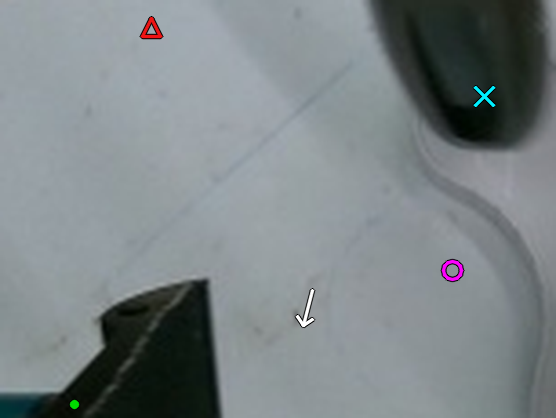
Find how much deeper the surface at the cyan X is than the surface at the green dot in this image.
13.7 centimeters
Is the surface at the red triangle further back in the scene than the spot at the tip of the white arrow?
Yes
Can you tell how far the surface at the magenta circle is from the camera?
27.2 centimeters
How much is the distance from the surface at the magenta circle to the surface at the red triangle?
15.9 centimeters
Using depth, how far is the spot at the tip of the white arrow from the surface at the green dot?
20.6 centimeters
